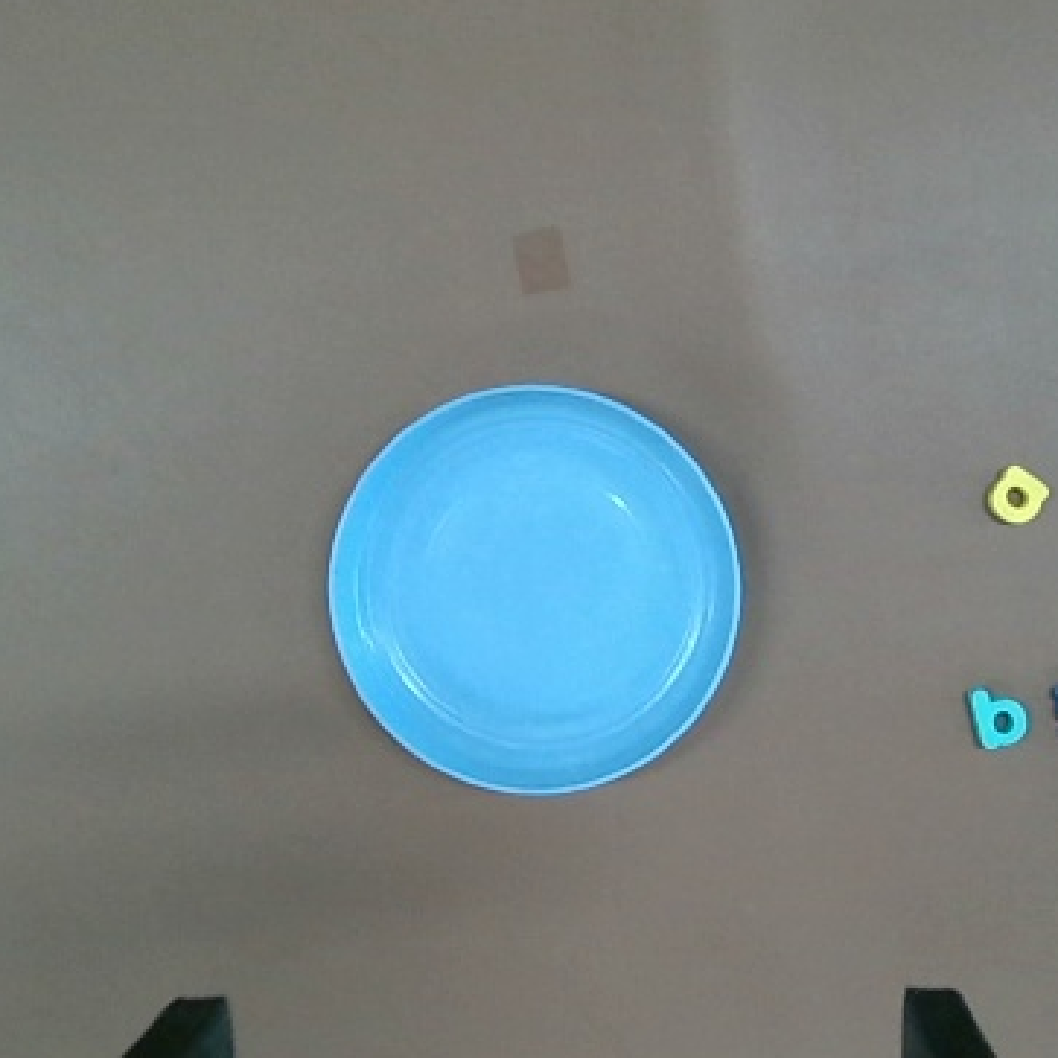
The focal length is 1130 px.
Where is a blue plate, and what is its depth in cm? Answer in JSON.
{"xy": [534, 552], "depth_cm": 55.9}
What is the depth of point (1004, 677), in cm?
57.1
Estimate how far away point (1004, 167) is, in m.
0.543
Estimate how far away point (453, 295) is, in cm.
55.0
